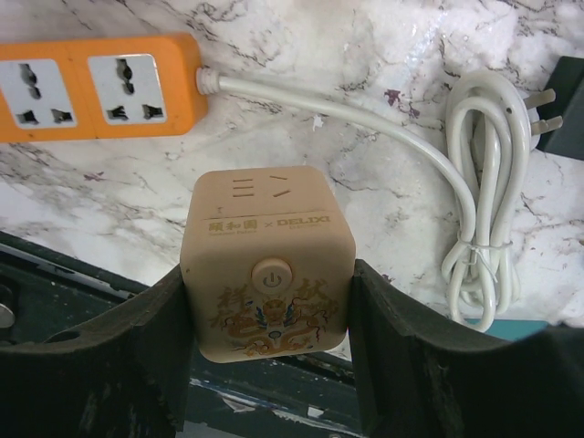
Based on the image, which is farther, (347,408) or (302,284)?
(347,408)

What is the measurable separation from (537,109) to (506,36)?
0.151 feet

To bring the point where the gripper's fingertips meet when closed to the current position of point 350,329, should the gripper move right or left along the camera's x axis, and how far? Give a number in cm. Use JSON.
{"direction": "right", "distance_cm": 2.6}

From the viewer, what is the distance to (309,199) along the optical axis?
12.7 centimetres

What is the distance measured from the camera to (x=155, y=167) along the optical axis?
236mm

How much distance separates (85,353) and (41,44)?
178 mm

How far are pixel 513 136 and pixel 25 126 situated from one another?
0.253 meters

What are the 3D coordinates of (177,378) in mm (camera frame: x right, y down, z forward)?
(-37, 50, 112)

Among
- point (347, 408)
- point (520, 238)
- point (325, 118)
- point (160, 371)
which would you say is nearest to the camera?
point (160, 371)

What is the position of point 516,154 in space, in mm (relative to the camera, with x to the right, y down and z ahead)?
(109, -33, 175)

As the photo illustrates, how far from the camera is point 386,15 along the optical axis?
18.9cm

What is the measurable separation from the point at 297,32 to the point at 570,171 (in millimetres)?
195

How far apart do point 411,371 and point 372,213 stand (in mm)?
176

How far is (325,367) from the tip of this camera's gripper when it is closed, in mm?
223

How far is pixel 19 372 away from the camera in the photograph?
4.8 cm

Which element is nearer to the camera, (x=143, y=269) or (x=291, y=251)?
(x=291, y=251)

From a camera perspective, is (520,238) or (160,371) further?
(520,238)

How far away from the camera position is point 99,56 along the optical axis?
17.4 cm

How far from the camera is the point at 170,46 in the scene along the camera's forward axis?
0.170m

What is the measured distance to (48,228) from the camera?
0.858ft

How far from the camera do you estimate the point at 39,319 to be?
308 millimetres

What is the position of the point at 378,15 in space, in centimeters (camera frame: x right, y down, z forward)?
(4.5, -11.0, 18.9)

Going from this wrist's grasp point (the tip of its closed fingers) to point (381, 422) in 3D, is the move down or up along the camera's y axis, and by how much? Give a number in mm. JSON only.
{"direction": "down", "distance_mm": 40}

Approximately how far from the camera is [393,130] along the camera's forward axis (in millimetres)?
210

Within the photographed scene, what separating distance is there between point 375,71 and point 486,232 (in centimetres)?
11.6

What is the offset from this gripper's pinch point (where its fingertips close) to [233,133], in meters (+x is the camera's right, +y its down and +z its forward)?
(-0.033, -0.074, 0.074)

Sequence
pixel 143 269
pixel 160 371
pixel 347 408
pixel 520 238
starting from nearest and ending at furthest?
pixel 160 371 < pixel 520 238 < pixel 143 269 < pixel 347 408
